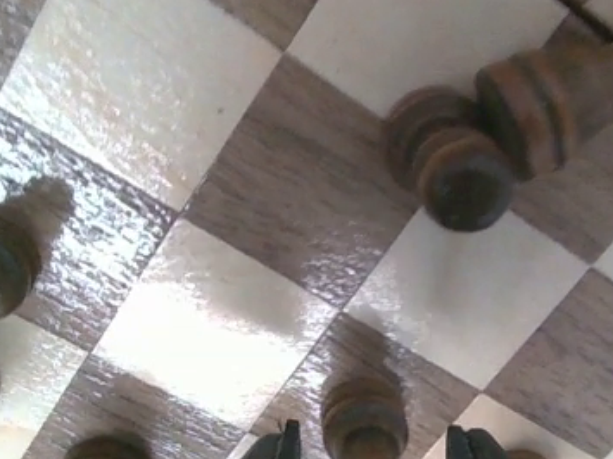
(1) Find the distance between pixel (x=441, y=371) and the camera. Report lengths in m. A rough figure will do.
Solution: 0.12
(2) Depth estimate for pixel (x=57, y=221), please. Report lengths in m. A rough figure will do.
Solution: 0.11
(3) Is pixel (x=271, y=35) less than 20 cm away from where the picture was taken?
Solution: yes
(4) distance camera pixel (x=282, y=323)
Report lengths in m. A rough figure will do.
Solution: 0.11
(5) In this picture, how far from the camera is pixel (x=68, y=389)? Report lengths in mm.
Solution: 118
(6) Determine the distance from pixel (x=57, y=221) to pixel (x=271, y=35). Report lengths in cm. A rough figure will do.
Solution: 4
